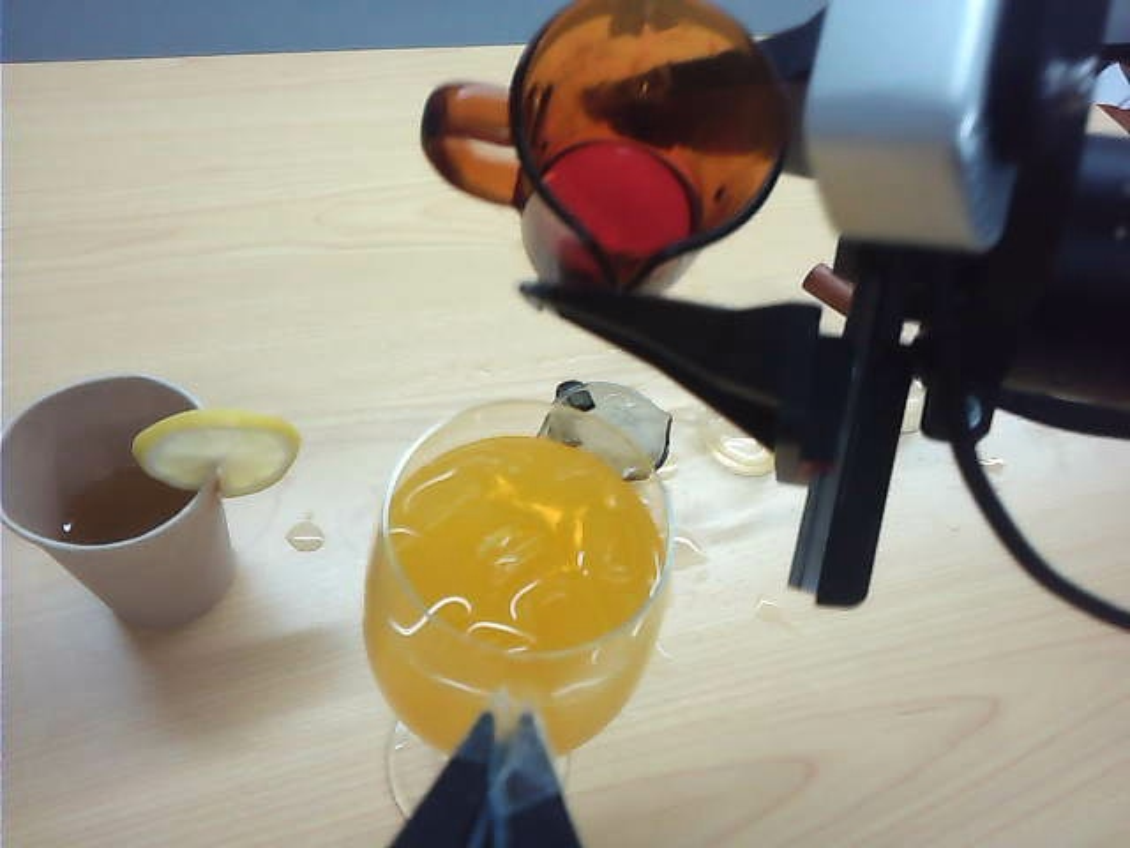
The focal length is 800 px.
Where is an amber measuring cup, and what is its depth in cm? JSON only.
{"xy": [645, 143], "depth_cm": 19.7}
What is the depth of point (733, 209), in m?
0.173
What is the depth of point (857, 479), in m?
0.173
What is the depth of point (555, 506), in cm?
19.3
